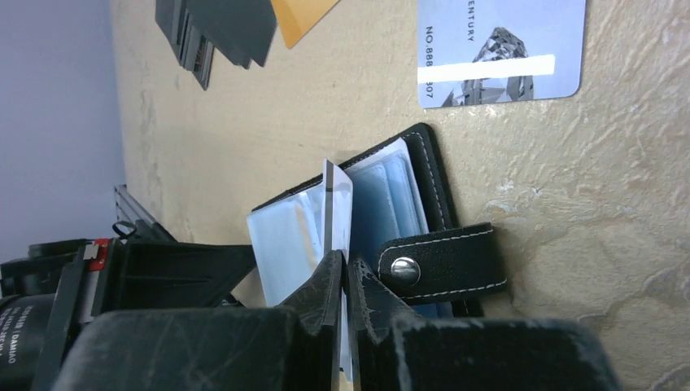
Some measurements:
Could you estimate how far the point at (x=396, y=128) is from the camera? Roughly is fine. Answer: about 145 millimeters
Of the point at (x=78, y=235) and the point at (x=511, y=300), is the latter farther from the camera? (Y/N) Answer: N
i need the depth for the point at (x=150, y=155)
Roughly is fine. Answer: about 471 millimeters
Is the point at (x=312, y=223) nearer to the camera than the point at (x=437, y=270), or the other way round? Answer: the point at (x=437, y=270)
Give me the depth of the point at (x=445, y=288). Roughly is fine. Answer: about 114 millimeters
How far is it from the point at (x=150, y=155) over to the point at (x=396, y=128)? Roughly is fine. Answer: about 437 millimeters
